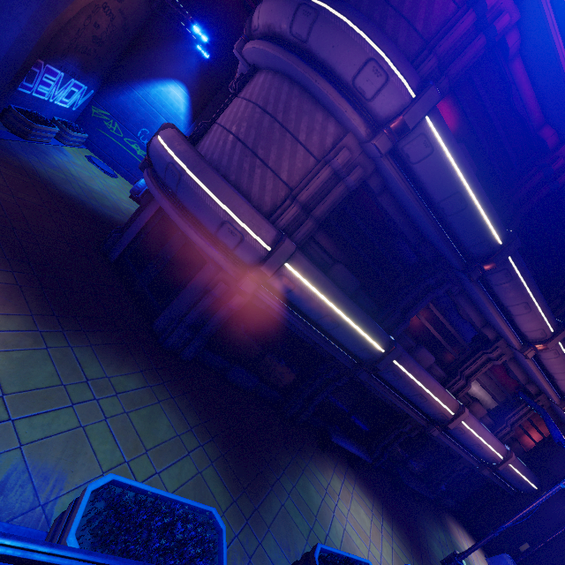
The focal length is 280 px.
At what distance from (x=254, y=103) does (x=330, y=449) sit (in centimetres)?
1206

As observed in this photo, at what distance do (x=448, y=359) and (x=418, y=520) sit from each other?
6.92 meters

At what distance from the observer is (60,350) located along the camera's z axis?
224 inches

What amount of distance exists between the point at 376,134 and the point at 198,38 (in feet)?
52.1

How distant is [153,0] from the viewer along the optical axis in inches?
570

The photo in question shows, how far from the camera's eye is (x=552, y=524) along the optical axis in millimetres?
14086

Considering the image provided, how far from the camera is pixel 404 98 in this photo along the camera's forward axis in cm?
623

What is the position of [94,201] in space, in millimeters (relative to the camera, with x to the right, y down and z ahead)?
(-8114, -3494, 12219)

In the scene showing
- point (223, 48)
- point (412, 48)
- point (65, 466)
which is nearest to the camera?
point (65, 466)

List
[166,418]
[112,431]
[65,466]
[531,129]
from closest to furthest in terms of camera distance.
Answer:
[65,466] → [112,431] → [166,418] → [531,129]

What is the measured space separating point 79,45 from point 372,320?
661 inches

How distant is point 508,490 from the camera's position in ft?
49.7

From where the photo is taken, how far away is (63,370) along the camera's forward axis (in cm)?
541

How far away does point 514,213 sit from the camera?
9055mm

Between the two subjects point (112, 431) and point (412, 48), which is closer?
point (112, 431)

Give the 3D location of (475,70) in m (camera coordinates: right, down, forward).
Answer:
(5.15, -5.67, 7.54)

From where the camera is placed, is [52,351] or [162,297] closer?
[52,351]

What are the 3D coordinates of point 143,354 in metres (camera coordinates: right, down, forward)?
(-3.61, 1.87, 7.34)

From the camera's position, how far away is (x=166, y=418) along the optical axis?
6.33m

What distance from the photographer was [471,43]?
6875mm

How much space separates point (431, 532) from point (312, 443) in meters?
7.17

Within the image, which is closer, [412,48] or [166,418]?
[166,418]

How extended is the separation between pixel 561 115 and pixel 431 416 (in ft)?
35.0
